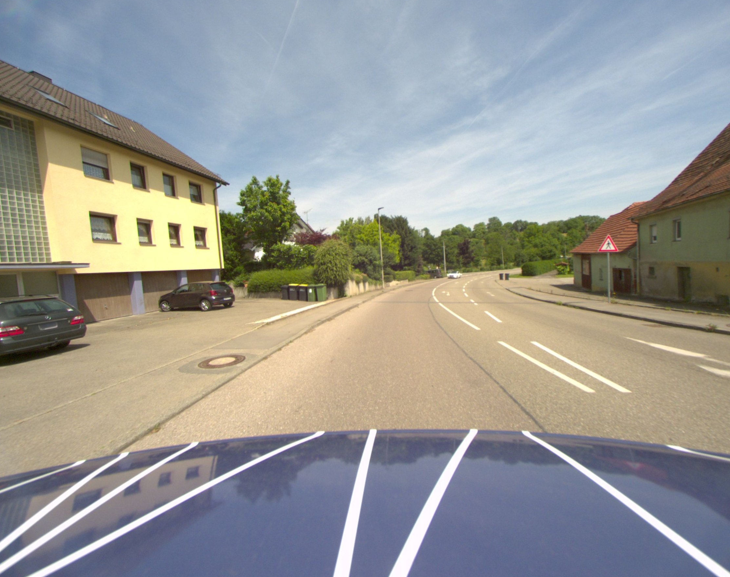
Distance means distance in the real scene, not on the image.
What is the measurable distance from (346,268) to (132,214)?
1107cm

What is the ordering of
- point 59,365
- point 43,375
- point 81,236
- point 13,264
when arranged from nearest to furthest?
point 43,375 < point 59,365 < point 13,264 < point 81,236

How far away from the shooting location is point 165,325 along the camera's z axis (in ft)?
39.0

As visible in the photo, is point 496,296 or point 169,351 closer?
point 169,351

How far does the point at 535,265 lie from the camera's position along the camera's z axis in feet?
184

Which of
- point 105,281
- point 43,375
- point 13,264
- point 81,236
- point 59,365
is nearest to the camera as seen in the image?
point 43,375

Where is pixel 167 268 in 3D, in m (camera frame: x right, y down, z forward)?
(-10.62, -1.08, 16.35)

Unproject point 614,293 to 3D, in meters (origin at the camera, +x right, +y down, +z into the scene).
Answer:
(18.82, 0.39, 21.76)

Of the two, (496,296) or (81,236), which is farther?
(496,296)

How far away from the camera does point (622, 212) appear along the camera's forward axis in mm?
29487

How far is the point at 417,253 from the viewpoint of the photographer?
157ft

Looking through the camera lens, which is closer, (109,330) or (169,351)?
(169,351)

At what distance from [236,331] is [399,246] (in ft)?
126

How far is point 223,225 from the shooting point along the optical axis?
2116 cm

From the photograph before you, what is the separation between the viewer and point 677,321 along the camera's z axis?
8962 mm

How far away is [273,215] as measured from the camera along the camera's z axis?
67.4ft

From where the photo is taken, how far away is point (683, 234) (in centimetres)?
1414

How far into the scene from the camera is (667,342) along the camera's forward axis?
7.01 meters

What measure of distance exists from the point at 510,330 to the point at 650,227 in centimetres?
1607

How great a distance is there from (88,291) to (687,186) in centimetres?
3024

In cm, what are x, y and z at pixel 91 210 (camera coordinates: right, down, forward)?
(-1158, -333, 1296)

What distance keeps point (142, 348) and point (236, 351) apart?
312 cm

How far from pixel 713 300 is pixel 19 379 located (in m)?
22.9
